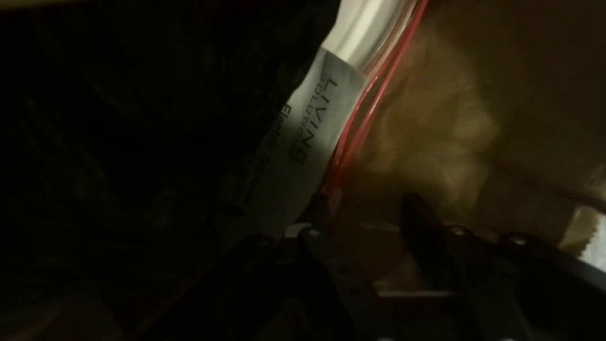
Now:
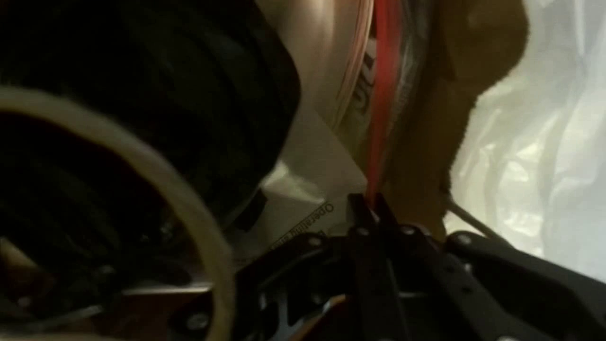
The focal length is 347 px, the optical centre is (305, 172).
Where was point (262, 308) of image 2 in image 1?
on the gripper
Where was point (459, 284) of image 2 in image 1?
on the gripper
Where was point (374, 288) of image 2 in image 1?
on the gripper
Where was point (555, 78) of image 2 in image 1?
out of view
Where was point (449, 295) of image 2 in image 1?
on the gripper
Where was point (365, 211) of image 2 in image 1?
on the gripper
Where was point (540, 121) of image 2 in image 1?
out of view
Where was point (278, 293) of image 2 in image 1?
on the gripper
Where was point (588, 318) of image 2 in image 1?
on the gripper
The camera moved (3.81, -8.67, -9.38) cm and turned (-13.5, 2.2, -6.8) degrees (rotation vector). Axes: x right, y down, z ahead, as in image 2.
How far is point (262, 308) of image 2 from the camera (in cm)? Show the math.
Match in image 1: it moves with the camera, so can't triangulate
Estimated depth ≈ 9.4 cm
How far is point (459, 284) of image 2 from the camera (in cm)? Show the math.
Match in image 1: it moves with the camera, so can't triangulate
Estimated depth ≈ 9.1 cm
